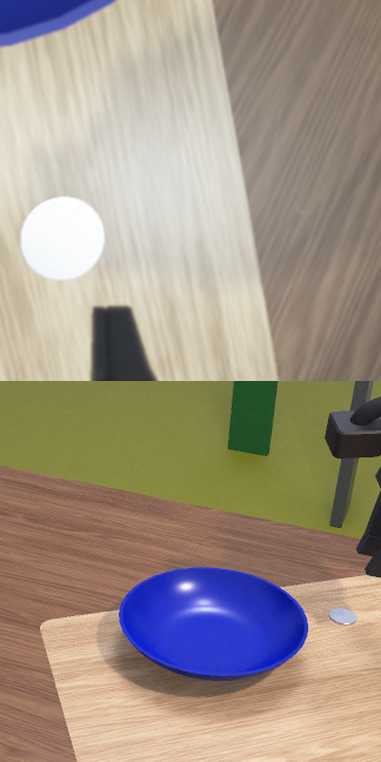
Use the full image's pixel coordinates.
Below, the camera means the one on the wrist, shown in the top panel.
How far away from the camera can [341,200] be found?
0.20 meters

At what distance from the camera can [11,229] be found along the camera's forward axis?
164 mm

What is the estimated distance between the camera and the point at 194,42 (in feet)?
0.59

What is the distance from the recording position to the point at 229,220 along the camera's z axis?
0.19 m

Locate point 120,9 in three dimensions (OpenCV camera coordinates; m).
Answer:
(-0.021, -0.055, 0.169)

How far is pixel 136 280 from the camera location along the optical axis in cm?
17.9

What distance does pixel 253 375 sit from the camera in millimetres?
197

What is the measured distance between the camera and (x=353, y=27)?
0.20 metres

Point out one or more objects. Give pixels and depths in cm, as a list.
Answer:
- coin (61, 238): 16.7 cm

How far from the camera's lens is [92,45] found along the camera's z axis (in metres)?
0.17
